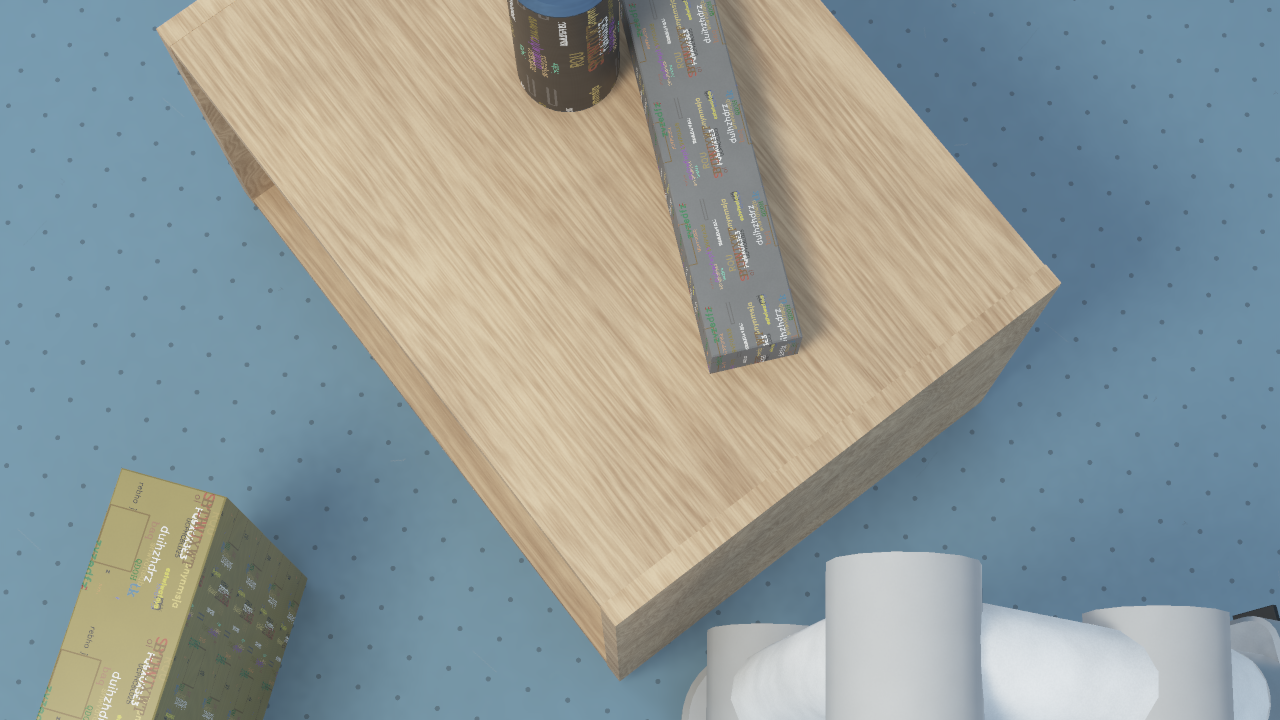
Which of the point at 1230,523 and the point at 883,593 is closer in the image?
the point at 883,593

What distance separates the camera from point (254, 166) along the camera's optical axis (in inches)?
53.85

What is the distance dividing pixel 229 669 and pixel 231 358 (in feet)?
0.834

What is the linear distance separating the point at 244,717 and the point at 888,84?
0.513 meters

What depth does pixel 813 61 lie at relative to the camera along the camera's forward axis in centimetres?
115.9

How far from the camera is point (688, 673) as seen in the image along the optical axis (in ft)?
4.442

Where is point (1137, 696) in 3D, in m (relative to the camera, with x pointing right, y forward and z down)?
(0.213, 0.962, 0.144)

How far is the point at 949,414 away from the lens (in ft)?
4.346

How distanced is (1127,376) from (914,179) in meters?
0.319

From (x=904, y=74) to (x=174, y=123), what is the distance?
46.9cm

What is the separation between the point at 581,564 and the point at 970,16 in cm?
53.9

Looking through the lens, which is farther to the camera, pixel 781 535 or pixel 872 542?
pixel 872 542

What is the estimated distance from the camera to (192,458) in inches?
54.52

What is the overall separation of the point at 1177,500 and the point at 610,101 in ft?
1.532

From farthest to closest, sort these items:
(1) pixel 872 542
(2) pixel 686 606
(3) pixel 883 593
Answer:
(1) pixel 872 542 > (2) pixel 686 606 > (3) pixel 883 593

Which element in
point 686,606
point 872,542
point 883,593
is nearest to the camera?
point 883,593

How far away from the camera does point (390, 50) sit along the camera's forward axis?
3.806 ft

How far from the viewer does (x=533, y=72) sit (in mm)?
1108

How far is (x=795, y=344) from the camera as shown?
1100 millimetres

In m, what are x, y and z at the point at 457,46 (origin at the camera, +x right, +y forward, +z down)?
(-0.094, 1.161, -0.162)

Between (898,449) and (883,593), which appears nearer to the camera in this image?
(883,593)

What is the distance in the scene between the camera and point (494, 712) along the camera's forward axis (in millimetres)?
1348

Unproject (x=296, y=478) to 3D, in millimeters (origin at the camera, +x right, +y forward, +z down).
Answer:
(-211, 1382, 73)
